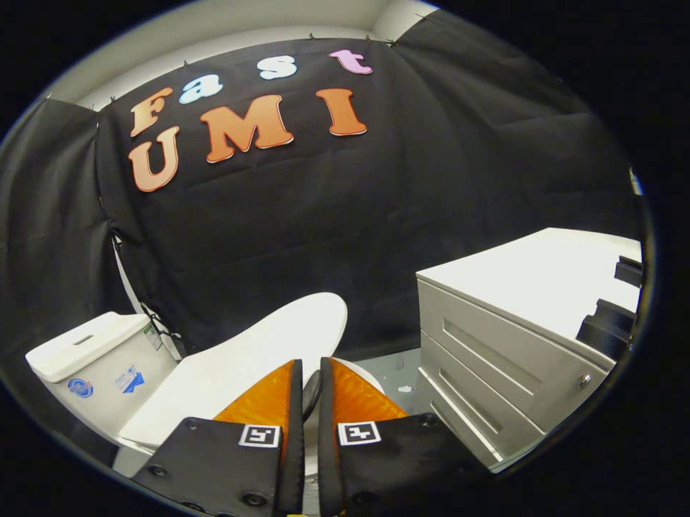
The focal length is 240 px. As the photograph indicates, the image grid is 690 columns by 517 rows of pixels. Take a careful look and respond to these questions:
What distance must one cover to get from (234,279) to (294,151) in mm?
716

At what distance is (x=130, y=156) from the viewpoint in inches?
28.81

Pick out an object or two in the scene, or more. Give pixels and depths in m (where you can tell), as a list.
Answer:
- white drawer cabinet (489, 344): 0.253 m
- tank (91, 360)
- white toilet lid (268, 344)

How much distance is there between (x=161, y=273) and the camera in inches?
38.93

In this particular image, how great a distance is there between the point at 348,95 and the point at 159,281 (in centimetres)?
146.7

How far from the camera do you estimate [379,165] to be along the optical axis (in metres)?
0.95

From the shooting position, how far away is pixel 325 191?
947mm

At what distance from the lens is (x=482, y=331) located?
26.9cm

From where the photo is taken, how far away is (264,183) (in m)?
0.90

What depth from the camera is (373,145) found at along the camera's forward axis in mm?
918

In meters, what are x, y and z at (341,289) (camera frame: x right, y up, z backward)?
(-0.016, -0.162, -1.085)

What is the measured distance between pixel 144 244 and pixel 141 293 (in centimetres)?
32.5

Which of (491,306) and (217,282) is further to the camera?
(217,282)

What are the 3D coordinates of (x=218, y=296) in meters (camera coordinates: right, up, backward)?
(-0.615, -0.211, -1.018)

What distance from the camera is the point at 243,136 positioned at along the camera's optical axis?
0.83 metres

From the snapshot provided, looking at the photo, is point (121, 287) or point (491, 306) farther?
point (121, 287)

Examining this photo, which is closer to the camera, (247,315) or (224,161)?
(224,161)

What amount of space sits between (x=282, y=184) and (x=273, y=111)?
1.354ft
